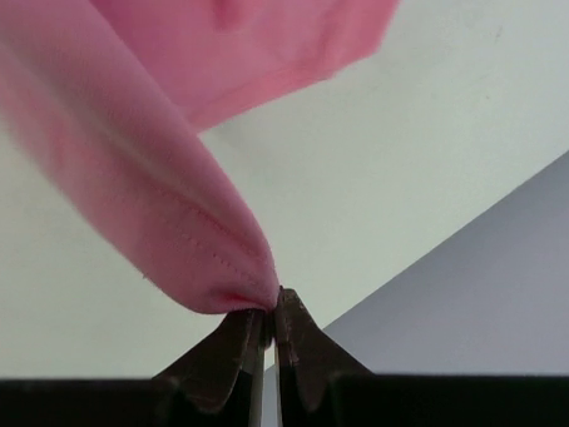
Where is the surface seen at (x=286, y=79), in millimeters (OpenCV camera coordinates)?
(1, -65, 240)

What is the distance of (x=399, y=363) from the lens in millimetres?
456

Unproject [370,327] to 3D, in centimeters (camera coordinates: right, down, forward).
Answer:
(8.3, 11.1, 47.9)

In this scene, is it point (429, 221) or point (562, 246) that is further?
point (562, 246)

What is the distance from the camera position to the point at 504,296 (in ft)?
1.467

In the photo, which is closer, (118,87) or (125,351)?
(118,87)

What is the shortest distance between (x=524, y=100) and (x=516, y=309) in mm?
193

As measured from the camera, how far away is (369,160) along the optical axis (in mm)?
311

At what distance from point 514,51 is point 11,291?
318mm

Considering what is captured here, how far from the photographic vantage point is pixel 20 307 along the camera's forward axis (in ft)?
0.851

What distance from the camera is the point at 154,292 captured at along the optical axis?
0.302 meters

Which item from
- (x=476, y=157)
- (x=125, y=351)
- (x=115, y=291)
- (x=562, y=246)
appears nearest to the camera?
(x=115, y=291)

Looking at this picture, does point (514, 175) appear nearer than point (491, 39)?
No

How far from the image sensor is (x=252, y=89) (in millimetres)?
235

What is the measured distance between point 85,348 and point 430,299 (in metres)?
0.310

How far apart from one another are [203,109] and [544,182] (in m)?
0.371

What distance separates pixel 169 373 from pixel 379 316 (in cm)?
42.3

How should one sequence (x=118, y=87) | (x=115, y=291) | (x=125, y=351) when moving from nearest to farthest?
(x=118, y=87)
(x=115, y=291)
(x=125, y=351)

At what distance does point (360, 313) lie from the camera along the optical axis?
1.598ft

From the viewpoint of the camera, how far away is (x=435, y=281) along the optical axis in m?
0.474

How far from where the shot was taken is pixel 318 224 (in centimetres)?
33.2

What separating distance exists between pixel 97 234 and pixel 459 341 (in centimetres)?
33.6

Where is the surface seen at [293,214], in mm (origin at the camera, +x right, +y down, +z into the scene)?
(6, 1, 312)
